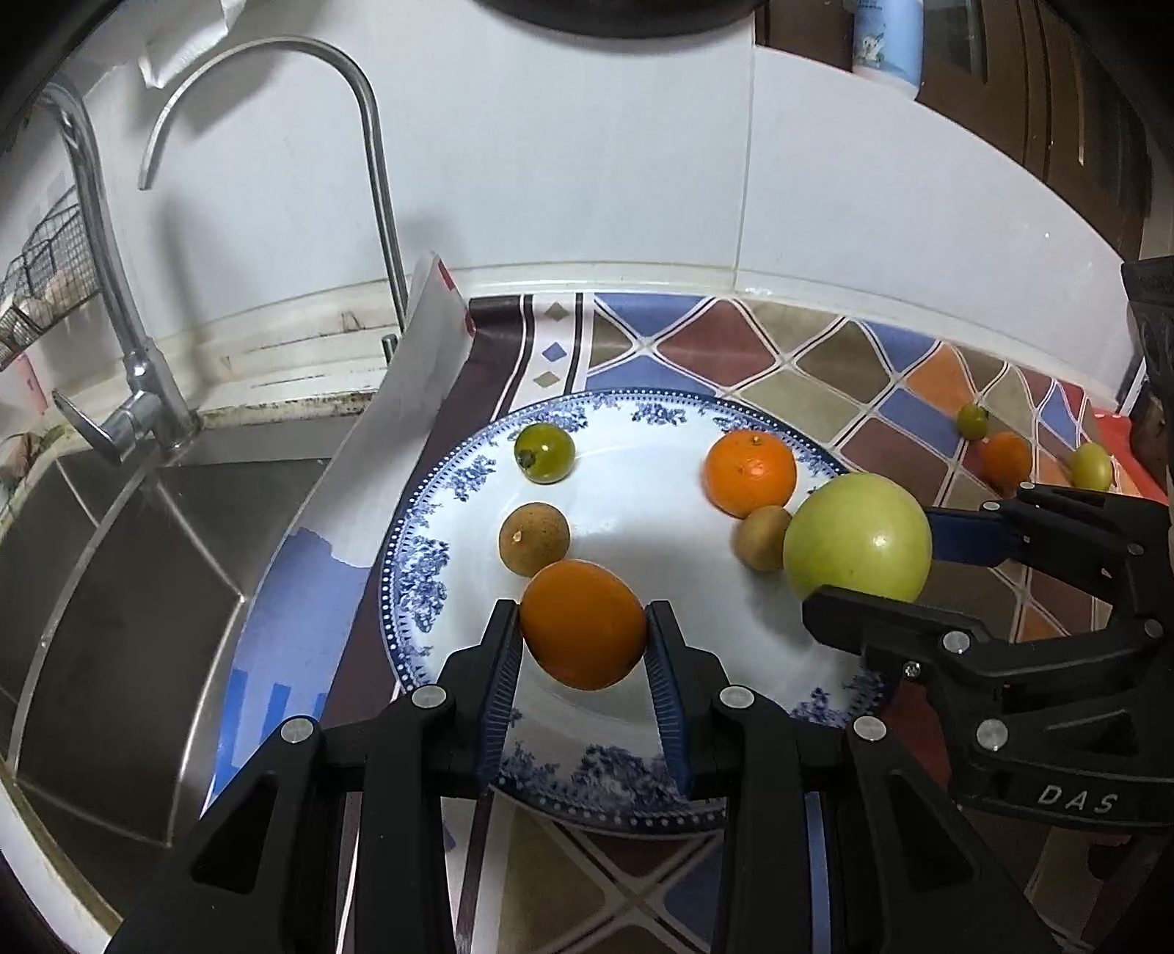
1. Tell me whether the mandarin is left or right of the blue-and-white plate located at <469, 470> in the image.
right
2. The brown longan is fixed in place; which horizontal direction should the mandarin be shifted to reach it?
left
3. answer left or right: which way must the large green apple move to be horizontally centred in the image?
left
4. When the small orange fruit located at <583, 624> is moved to the green tomato located at <544, 453>, is the motion up or down in the image?
up
5. The brown longan stays put while the small orange fruit located at <583, 624> is moved to it. Is that move closer to the camera or farther from the camera?
farther
6. Is the 1.8 inches opening of the gripper too small for the green tomato located at <544, 453>? (Y/N)
N
7. The small orange fruit located at <583, 624> stays where it is. Does the mandarin need to move up or down in the image to get there?
down
8. In this wrist-camera shot, is the large green apple to the right or the left of the green tomato located at <544, 453>?
right
